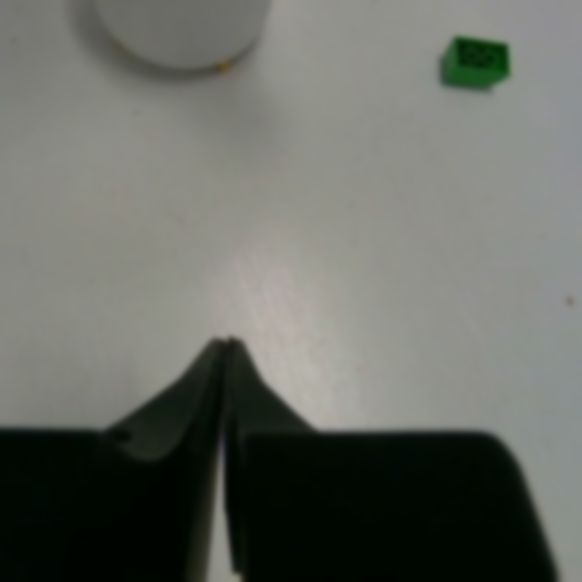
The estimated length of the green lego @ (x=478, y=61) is 2.3 in.
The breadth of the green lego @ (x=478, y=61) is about 1.5 in.
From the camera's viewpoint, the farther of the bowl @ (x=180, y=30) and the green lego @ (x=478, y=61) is the green lego.
